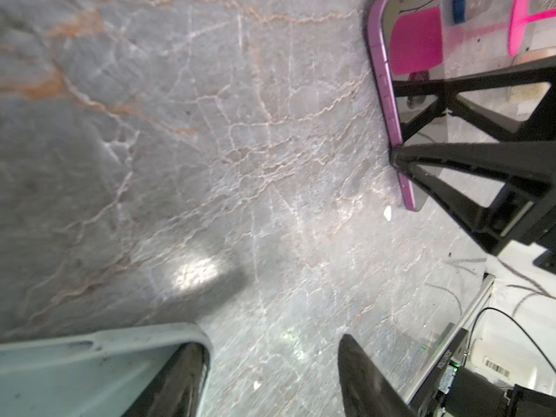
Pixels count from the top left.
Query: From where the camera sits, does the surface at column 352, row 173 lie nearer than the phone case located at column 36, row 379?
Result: no
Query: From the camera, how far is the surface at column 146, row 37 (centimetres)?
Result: 6.8 centimetres
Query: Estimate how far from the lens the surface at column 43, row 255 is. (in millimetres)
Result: 62 millimetres
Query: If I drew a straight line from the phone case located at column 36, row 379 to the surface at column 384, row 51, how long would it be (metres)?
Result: 0.186 metres
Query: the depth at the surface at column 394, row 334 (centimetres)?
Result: 24.3 centimetres
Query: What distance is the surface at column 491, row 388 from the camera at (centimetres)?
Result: 34.2 centimetres
